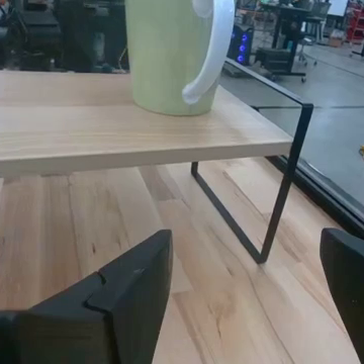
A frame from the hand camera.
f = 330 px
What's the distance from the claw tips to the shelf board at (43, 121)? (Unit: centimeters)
20.3 cm.
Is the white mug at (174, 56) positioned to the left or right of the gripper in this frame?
Left.
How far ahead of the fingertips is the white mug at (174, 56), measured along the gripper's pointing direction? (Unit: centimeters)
18.3 cm.
